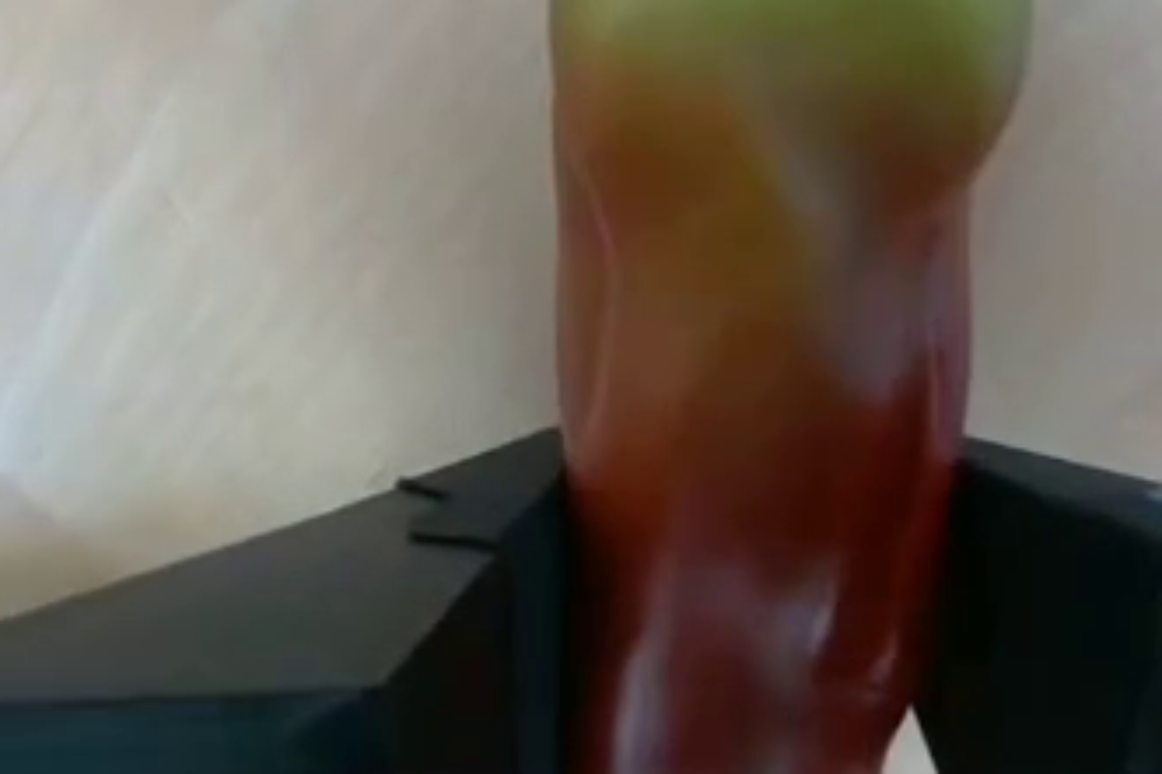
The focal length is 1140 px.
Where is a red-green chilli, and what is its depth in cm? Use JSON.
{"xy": [771, 316], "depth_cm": 7.6}
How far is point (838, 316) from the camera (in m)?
0.076
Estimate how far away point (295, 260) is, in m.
0.104
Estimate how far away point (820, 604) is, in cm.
8.3
